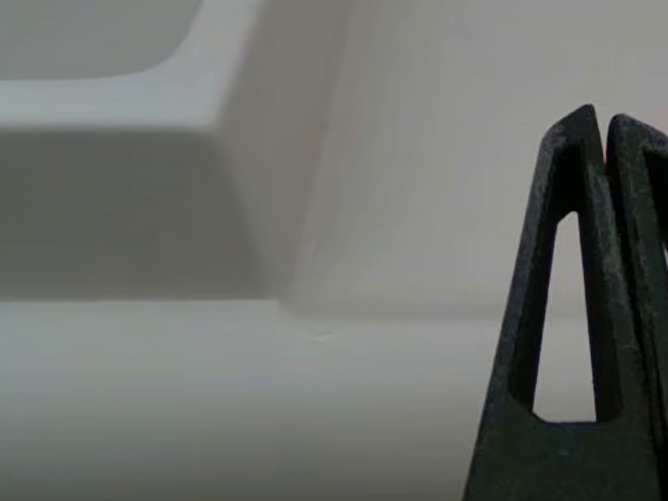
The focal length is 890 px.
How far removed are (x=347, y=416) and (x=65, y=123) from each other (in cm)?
9.2

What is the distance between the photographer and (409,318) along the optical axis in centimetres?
23.1

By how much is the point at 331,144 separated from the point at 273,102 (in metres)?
0.046

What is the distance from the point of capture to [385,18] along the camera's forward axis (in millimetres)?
328

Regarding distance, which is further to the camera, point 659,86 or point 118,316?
point 659,86

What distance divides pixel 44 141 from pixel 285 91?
65 mm

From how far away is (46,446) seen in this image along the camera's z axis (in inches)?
9.20

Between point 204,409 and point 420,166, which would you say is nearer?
point 204,409

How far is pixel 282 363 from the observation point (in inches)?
8.98

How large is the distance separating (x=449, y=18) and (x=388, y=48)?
27 millimetres

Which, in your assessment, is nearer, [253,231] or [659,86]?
[253,231]

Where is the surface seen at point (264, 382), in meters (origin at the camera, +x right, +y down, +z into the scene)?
(-0.015, 0.032, 0.227)

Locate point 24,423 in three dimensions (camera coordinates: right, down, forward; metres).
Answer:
(-0.070, 0.040, 0.235)

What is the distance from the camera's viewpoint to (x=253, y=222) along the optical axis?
22.9 centimetres

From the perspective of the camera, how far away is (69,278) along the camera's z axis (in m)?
0.246

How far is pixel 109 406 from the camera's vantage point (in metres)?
0.232

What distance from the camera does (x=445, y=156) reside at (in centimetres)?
27.5

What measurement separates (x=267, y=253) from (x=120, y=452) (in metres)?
0.057

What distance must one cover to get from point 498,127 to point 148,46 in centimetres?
18.5

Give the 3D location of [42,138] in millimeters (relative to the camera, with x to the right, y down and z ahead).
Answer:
(-63, -26, 218)

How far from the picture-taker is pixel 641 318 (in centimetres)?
8.9
